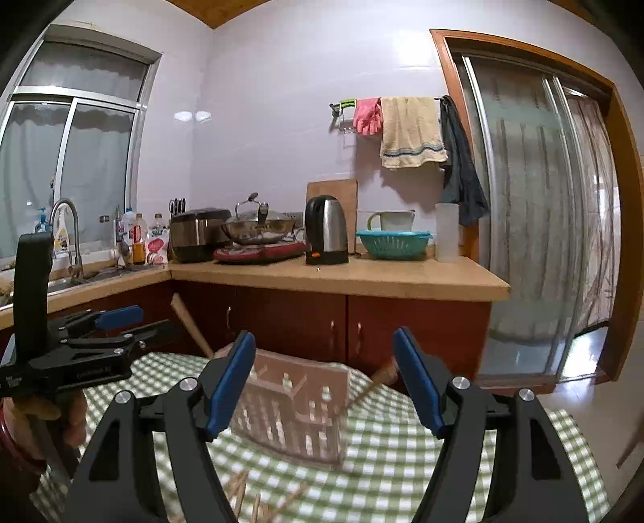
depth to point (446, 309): 54.2 centimetres
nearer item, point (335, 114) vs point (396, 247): Point (396, 247)
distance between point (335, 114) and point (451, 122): 58.0 centimetres
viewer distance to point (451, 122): 83.1 centimetres
